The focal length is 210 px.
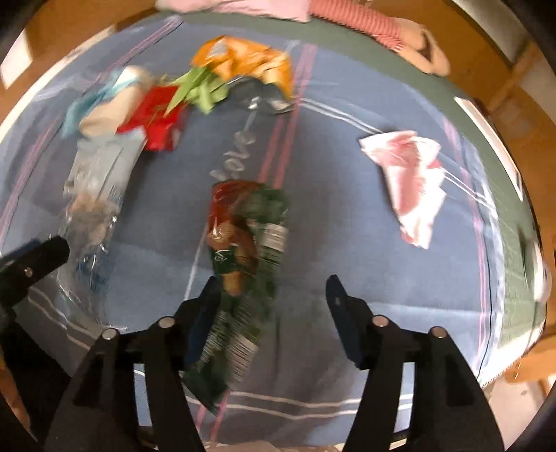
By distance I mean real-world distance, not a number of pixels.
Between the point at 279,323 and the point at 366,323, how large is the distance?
7.7 centimetres

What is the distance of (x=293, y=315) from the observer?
0.142 m

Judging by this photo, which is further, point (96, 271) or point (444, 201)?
point (444, 201)

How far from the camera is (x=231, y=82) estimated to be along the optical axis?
175mm

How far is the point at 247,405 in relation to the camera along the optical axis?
0.110m

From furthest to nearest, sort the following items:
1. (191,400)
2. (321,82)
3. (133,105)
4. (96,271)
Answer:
(321,82), (133,105), (96,271), (191,400)

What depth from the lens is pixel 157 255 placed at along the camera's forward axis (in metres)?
0.139

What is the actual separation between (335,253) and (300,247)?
30mm

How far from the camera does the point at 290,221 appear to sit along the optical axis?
169 millimetres

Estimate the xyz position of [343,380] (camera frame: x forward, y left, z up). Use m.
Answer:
(0.128, -0.053, -0.120)

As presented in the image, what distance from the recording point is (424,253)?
0.607 feet

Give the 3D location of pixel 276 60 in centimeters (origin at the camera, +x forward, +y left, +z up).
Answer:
(17.5, -0.1, 17.2)

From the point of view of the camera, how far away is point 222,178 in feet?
0.566

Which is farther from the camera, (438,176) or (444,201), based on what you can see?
(444,201)

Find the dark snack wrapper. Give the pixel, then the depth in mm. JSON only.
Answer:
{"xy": [243, 250], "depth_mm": 120}

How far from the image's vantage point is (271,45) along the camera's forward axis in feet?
0.985

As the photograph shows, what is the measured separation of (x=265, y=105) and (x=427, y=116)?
350 millimetres

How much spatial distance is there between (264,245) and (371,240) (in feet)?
0.349
